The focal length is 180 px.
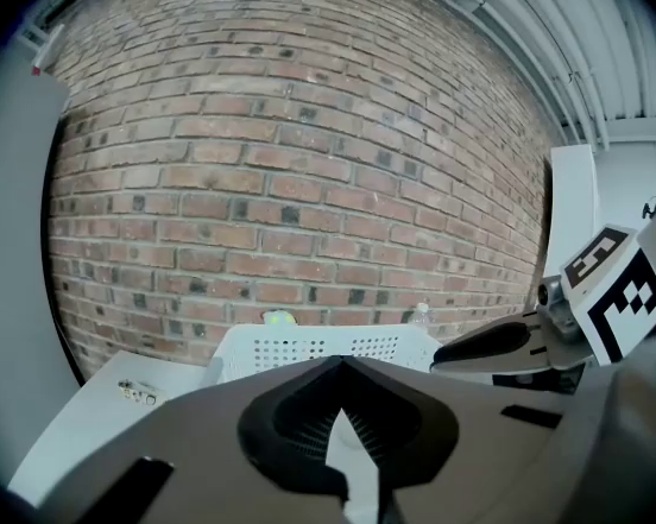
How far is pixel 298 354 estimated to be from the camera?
0.961 feet

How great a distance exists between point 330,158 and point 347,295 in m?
0.326

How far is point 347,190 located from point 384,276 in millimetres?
233

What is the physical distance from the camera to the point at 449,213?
462mm

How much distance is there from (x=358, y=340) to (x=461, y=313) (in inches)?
19.64

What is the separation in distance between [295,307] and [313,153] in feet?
1.156

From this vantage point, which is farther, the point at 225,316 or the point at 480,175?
the point at 480,175

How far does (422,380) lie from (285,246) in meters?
0.361

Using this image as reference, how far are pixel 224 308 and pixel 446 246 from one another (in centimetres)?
62.8

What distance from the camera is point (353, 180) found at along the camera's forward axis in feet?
1.287

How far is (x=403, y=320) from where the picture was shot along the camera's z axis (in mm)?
493

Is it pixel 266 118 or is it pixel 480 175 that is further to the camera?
pixel 480 175

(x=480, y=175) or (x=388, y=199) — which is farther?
(x=480, y=175)

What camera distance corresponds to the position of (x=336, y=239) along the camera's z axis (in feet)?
1.341

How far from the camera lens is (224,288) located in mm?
375

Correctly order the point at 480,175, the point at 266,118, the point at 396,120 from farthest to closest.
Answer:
the point at 480,175 → the point at 396,120 → the point at 266,118

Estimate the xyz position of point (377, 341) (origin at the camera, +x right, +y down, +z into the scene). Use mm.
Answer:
(97, 158, 328)

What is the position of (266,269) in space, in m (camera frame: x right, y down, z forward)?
(-0.136, 0.015, 0.389)

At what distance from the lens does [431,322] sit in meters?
0.523

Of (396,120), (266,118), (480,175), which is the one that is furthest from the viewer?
(480,175)

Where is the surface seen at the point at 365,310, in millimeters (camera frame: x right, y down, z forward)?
(99, 130, 459)

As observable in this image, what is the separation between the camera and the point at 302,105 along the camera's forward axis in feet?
1.100

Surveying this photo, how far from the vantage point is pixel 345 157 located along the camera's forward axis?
1.241 ft
